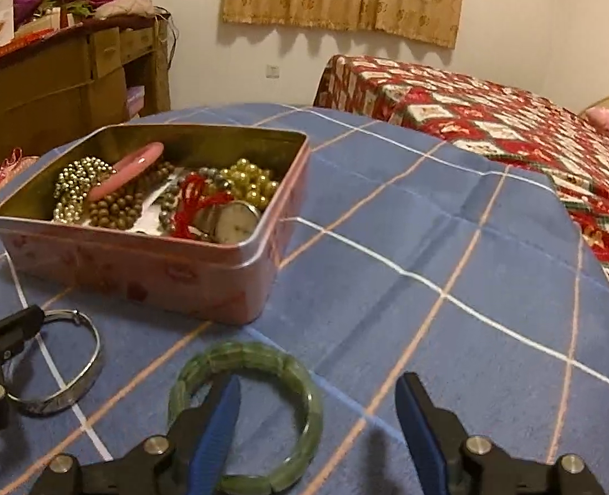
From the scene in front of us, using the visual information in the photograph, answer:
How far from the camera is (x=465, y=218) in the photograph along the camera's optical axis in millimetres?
254

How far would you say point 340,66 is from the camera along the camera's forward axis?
1120 millimetres

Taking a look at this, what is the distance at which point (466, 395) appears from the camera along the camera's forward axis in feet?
0.445

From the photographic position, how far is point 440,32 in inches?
72.23

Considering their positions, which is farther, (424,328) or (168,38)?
(168,38)

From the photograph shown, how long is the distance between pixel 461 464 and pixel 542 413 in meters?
0.102

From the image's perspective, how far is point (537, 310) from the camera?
0.176 m

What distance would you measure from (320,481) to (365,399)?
0.043m

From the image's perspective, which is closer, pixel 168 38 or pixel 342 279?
pixel 342 279

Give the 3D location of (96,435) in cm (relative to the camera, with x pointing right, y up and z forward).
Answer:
(-9.1, -7.7, 11.0)

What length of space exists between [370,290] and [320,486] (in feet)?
0.367

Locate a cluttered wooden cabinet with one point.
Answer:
(46, 87)

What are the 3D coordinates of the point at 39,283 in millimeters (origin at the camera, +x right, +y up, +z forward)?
(-178, -17, 176)

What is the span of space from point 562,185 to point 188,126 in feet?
1.412

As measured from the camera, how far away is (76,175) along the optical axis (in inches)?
8.65

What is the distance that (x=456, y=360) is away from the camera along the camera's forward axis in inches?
5.98

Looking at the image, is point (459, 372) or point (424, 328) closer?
point (459, 372)

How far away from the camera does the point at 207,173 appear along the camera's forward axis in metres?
0.233
